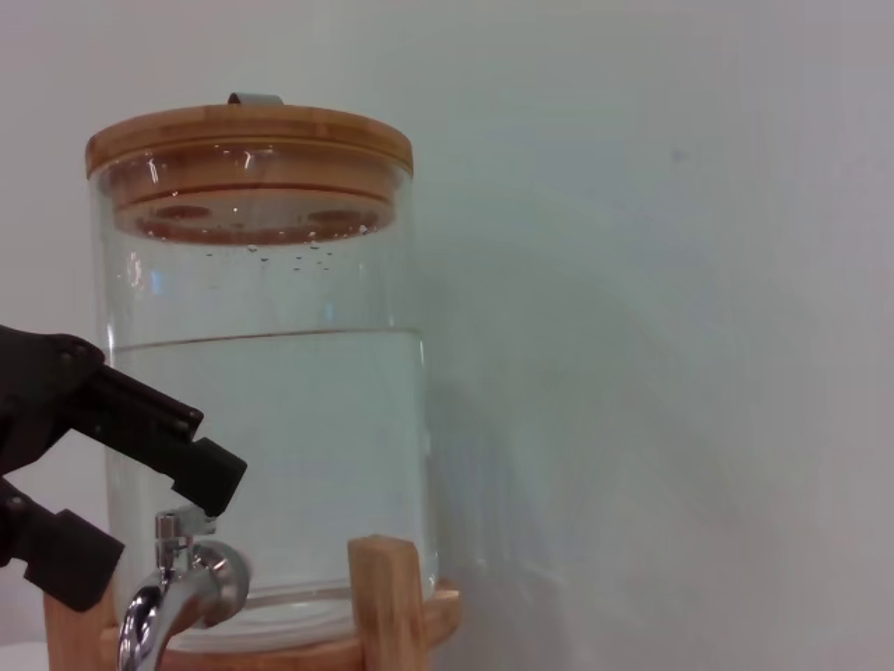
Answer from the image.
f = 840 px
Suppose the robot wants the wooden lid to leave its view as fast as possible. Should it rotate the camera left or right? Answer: right
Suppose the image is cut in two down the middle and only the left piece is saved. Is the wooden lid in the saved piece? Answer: yes
